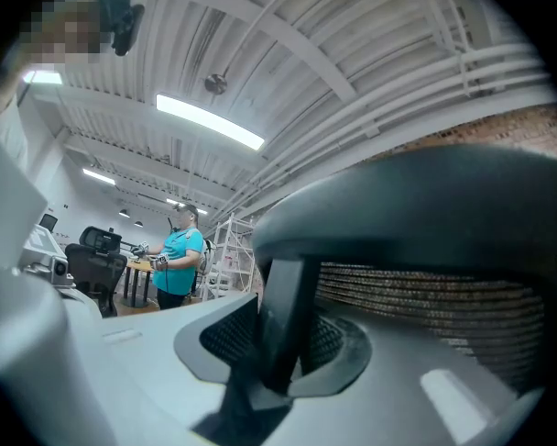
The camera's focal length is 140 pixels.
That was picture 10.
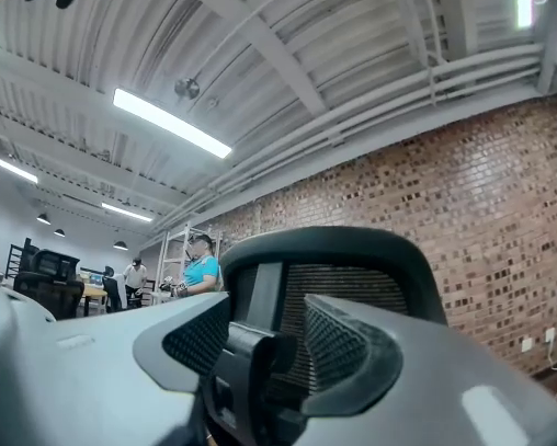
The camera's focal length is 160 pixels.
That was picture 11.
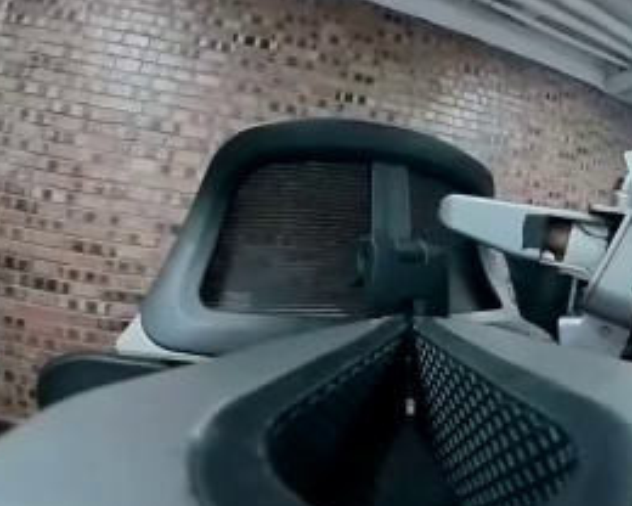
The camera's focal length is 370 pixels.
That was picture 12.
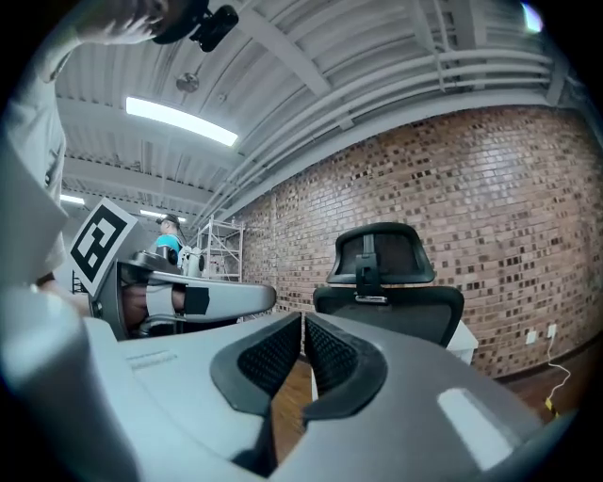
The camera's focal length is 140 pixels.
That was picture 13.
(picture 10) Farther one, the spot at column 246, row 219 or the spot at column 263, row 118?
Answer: The spot at column 246, row 219
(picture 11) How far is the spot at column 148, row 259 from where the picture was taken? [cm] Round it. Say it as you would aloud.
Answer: Four hundred forty centimetres
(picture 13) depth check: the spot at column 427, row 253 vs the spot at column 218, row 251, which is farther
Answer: The spot at column 218, row 251
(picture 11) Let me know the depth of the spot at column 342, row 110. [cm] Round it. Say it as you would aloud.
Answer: One hundred twenty-eight centimetres
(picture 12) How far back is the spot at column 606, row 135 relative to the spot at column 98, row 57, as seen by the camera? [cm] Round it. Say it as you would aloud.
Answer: Eighty centimetres
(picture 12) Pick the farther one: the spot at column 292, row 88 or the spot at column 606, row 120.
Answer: The spot at column 606, row 120
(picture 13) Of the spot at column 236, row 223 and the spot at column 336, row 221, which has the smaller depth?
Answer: The spot at column 336, row 221
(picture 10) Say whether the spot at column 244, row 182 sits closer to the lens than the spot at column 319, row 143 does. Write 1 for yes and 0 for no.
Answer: 0
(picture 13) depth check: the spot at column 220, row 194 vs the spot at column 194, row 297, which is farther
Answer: The spot at column 220, row 194
